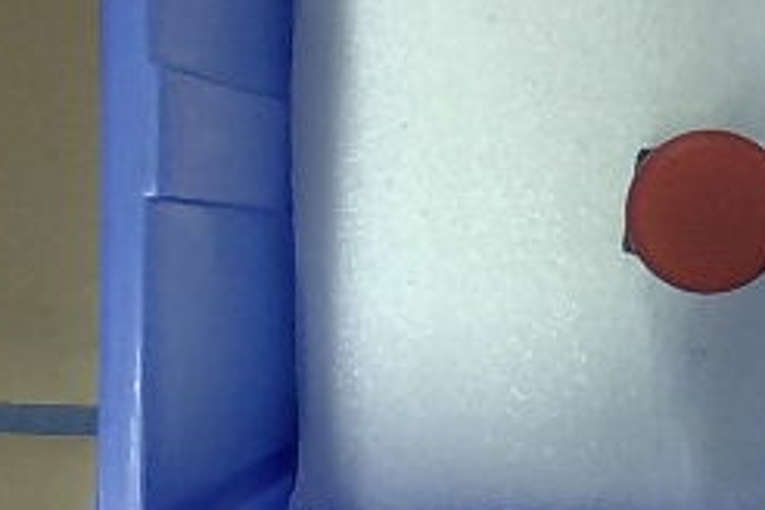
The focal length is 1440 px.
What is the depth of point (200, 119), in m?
0.350
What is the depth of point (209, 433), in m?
0.368
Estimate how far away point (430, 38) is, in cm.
41.6
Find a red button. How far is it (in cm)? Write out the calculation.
Position in the image: (710, 203)
Edge pixels: (709, 132), (709, 290)
Apparent size = 290 - 132 = 158 px
Real size ≈ 3.7 cm
Distance = focal length * real size / apparent size = 1440 * 3.7 / 158 = 33.7 cm
